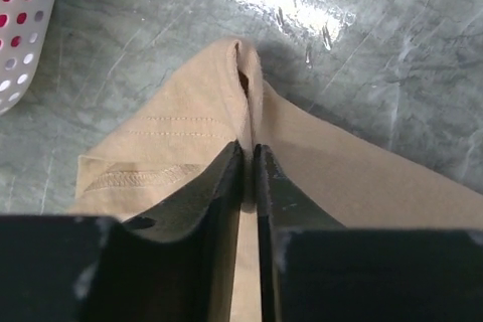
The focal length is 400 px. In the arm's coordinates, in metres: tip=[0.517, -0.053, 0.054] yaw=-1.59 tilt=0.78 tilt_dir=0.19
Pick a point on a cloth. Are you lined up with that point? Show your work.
Cloth: pixel (217, 102)
Going straight down, the gripper lands at: (263, 138)
Gap right in the picture ≈ -0.019 m
Gap up in the picture ≈ 0.017 m
Picture right, in the arm's axes = (cos(yaw), sin(yaw)) = (cos(-1.59), sin(-1.59)) = (-0.019, -1.000)
Picture up, in the arm's axes = (-sin(yaw), cos(yaw)) = (1.000, -0.019)
Move = gap right × picture right + gap up × picture up = -0.019 × (-0.019, -1.000) + 0.017 × (1.000, -0.019) = (0.017, 0.019) m
Target = tip + move = (0.517, -0.053) + (0.017, 0.019) = (0.534, -0.034) m
Length of the move = √(0.017² + 0.019²) = 0.025 m
Lined up (within 0.02 m)? 0.025 ≥ 0.02, so no
